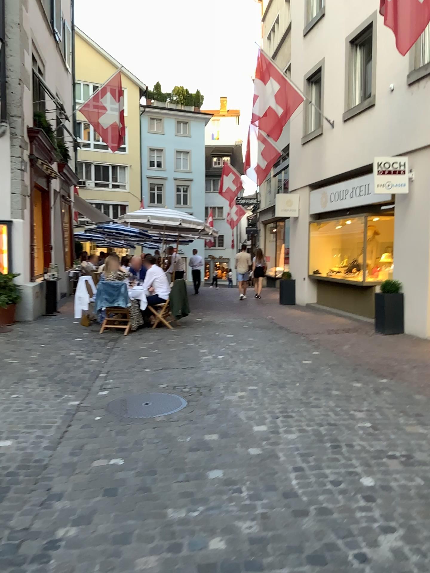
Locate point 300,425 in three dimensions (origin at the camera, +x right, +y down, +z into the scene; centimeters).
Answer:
(68, 115, 376)

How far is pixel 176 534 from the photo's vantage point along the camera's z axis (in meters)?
2.31

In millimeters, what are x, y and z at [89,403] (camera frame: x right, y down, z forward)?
(-1114, 1099, 4246)

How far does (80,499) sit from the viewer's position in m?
2.65

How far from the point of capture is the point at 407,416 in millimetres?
4055

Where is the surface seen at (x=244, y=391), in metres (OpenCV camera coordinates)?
(0.29, 1.08, 4.60)

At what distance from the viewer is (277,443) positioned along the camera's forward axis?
11.1 feet

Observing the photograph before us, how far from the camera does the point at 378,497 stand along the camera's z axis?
8.74 feet

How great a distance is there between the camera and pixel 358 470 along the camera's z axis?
3000 millimetres

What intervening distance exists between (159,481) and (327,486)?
0.99 metres

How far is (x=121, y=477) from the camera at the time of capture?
2900 mm

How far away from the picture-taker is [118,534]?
231cm

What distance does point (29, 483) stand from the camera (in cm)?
282

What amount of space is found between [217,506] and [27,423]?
1915 mm

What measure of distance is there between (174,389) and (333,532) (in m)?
2.54
